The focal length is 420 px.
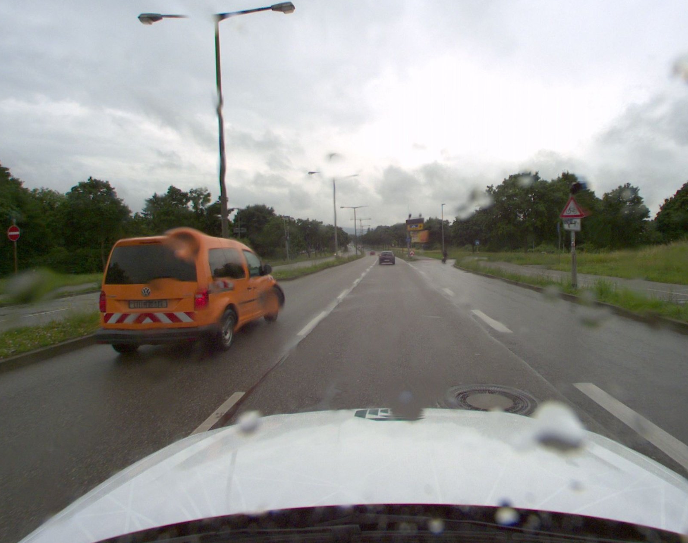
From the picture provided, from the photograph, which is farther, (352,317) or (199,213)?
(199,213)

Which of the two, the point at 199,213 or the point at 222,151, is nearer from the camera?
the point at 222,151

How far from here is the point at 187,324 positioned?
5.51 m

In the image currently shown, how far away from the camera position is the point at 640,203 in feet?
208

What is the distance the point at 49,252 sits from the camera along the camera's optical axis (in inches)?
2238

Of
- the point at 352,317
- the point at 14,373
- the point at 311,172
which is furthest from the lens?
the point at 311,172

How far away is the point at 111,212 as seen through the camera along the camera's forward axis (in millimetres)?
53192

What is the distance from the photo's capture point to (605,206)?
66.1 m

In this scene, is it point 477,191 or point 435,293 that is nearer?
point 435,293

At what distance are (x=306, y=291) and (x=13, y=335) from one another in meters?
9.07

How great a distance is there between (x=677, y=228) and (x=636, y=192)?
334 inches

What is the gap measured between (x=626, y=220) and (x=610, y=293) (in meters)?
65.5

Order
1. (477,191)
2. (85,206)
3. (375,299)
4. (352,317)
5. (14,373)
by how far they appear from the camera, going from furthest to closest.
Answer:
(477,191) → (85,206) → (375,299) → (352,317) → (14,373)

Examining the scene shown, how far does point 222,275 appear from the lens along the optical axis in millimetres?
6645

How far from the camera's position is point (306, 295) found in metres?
14.0

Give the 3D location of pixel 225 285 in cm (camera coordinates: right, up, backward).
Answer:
(-180, -20, -673)

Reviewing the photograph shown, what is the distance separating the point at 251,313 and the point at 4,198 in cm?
4579

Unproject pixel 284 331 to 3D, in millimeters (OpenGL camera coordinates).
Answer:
(-1047, -1084, -7939)

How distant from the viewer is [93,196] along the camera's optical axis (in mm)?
52723

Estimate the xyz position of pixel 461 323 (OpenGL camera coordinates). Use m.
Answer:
(2.40, -1.03, -8.32)

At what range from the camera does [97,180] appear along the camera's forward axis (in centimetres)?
5404

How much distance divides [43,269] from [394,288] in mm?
52023

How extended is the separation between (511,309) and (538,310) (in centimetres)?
60
